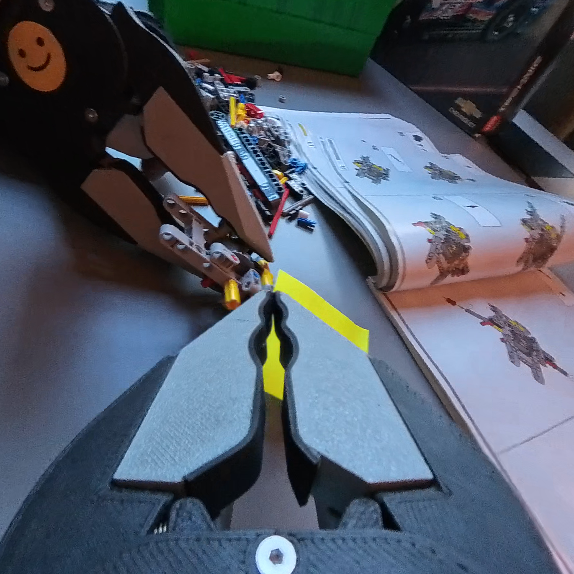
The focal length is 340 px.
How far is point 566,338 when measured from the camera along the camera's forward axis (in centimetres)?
26.8

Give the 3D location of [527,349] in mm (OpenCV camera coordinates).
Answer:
(175, 47, 248)

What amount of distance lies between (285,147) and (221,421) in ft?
1.03

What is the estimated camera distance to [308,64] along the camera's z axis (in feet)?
1.63

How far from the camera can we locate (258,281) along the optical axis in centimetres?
18.4

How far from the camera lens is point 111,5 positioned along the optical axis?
172 mm

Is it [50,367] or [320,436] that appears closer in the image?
[320,436]

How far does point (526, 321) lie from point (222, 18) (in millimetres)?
462

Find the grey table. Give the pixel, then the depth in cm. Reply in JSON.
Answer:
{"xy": [3, 316], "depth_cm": 17.5}

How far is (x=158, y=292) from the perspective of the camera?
20.9cm

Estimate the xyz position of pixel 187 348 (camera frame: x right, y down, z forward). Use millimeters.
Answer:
(-29, 18, 97)

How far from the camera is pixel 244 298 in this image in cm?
18.1

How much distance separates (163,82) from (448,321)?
8.96 inches

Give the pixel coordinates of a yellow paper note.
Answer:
(324, 312)

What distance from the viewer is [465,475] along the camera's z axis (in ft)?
0.21

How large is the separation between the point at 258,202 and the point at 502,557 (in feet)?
0.87

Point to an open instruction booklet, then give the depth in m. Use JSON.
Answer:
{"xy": [459, 229], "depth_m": 0.257}

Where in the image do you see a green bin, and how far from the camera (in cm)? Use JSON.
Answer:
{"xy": [263, 11], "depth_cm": 43.8}

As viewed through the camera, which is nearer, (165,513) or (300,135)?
(165,513)

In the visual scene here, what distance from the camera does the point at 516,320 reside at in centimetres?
26.7
